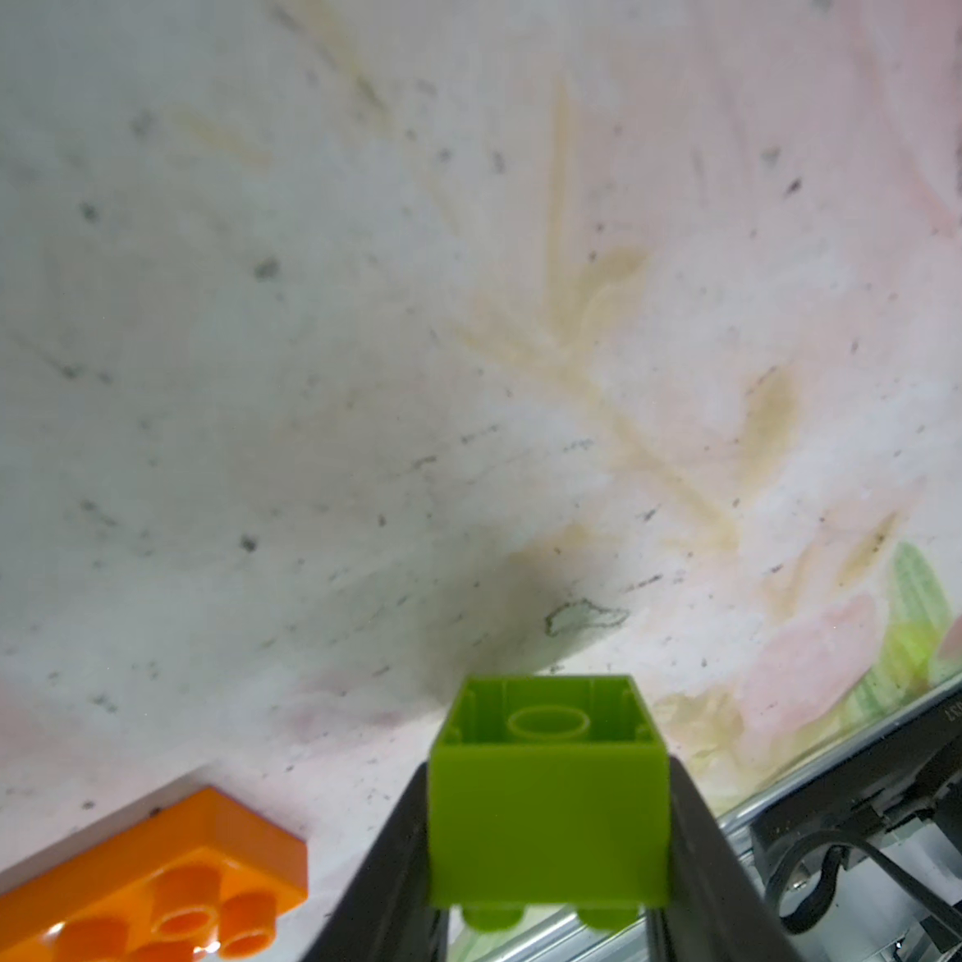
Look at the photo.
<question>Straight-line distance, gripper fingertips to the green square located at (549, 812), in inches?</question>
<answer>The green square located at (549, 812) is 1.0 in away.</answer>
